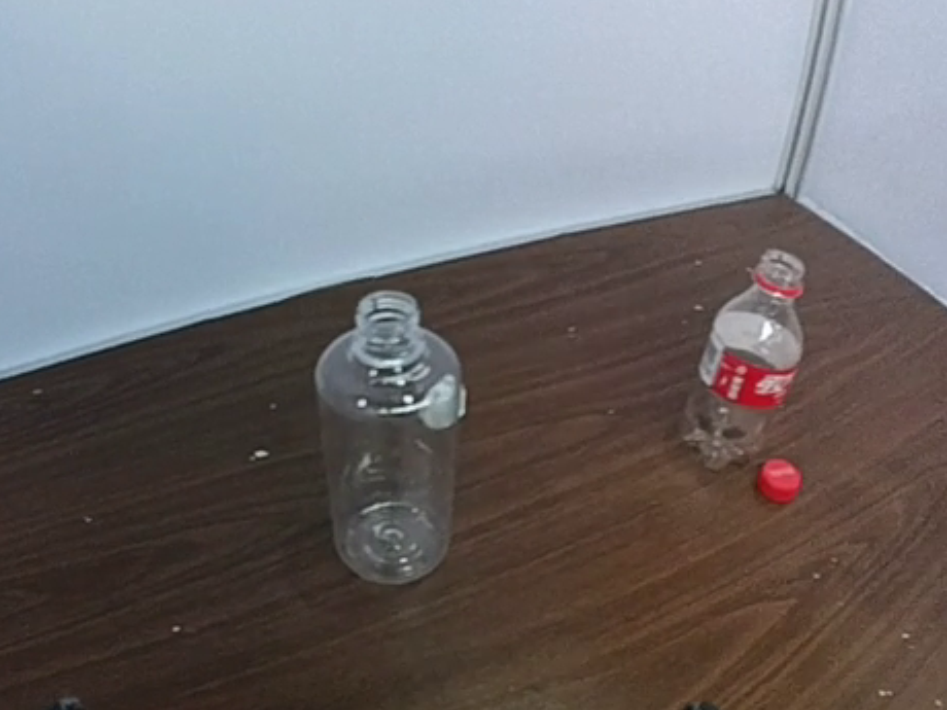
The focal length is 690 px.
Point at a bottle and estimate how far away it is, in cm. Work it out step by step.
Position in the image: (392, 398)
Edge pixels: (324, 445), (455, 430)
Size in the image = sqrt((455 - 324)^2 + (445 - 430)^2) = 132 px
Physical size ≈ 6.3 cm
Depth = focal length * physical size / size in the image = 690 * 6.3 / 132 = 32.9 cm
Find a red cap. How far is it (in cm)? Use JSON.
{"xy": [781, 476], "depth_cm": 42.0}
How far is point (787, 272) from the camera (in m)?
0.355
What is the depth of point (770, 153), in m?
0.776
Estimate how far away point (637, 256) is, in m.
0.655
